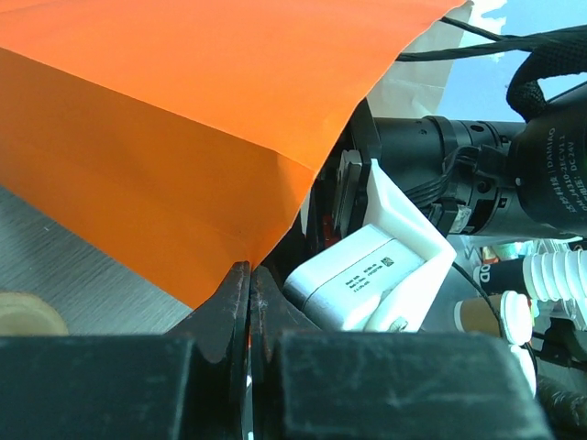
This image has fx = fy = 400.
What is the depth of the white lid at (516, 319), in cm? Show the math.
Real span ≈ 8.7 cm
Edge pixels: (510, 291), (522, 344)
Apparent span = √((522 - 510)² + (344 - 291)²) = 54 px
Distance = focal length · real span / apparent span = 400 · 8.7 / 54 = 64.4 cm
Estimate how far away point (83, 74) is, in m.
0.151
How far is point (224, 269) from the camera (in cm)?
16.0
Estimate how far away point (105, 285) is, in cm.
33.6
